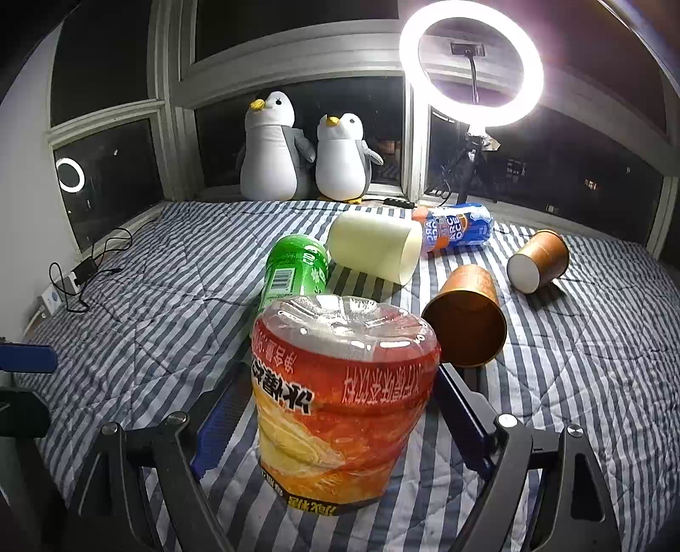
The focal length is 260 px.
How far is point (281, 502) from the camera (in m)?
0.125
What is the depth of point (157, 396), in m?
0.181
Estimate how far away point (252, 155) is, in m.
0.526
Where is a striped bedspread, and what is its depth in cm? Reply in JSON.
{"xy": [556, 359], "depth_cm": 19.4}
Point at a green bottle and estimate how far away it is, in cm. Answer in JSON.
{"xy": [296, 269], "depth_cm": 23.1}
